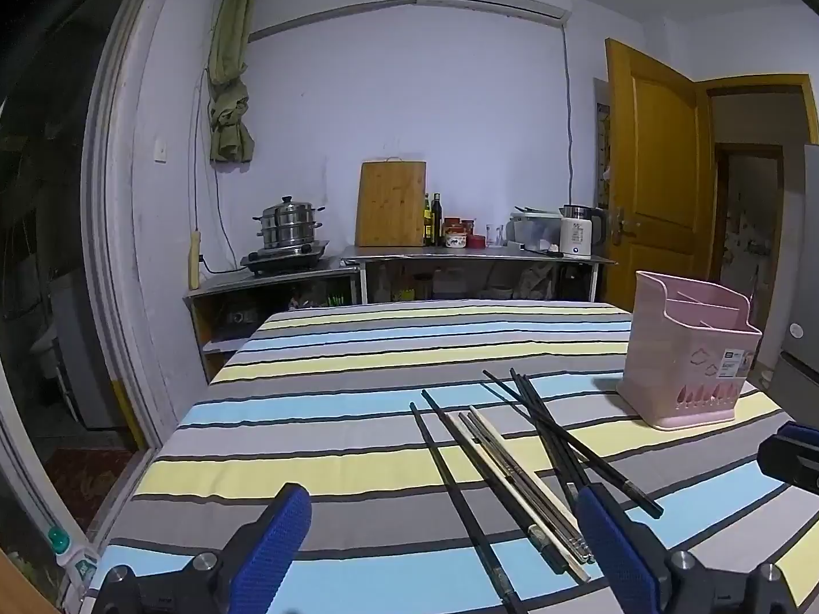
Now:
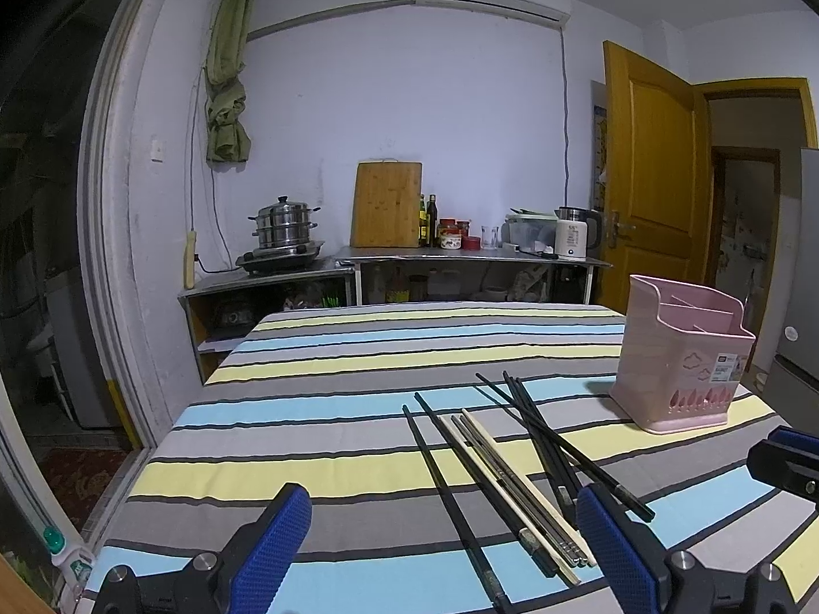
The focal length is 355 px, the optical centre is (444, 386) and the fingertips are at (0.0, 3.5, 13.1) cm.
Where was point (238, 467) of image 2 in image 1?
[244, 465]
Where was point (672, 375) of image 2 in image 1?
[680, 371]
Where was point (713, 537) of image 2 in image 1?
[722, 534]
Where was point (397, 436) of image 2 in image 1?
[404, 433]
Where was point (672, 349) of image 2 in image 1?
[679, 345]
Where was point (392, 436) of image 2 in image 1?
[399, 434]
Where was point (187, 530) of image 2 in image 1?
[192, 528]
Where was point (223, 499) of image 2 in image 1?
[229, 497]
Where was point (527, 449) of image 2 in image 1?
[535, 446]
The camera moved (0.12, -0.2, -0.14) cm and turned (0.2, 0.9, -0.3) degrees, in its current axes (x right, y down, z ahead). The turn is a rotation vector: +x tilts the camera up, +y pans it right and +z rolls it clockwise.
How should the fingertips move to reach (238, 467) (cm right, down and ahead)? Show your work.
Match in image 1: (244, 465)
Lens distortion: too large to triangulate
Depth ≈ 25.7 cm
Right of the camera ≈ -17.4 cm
Down from the camera ≈ 6.8 cm
From the fingertips = (right, down, depth) - fingertips = (-17.4, 6.8, 25.7) - (0.0, 3.5, 13.1) = (-17.4, 3.3, 12.6) cm
Between the fingers? no
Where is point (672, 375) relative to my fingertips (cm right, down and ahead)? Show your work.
Match in image 1: (680, 371)
Lens distortion: too large to triangulate
Depth ≈ 28.5 cm
Right of the camera ≈ 21.6 cm
Down from the camera ≈ -1.0 cm
From the fingertips = (right, down, depth) - fingertips = (21.6, -1.0, 28.5) - (0.0, 3.5, 13.1) = (21.6, -4.5, 15.4) cm
Between the fingers? no
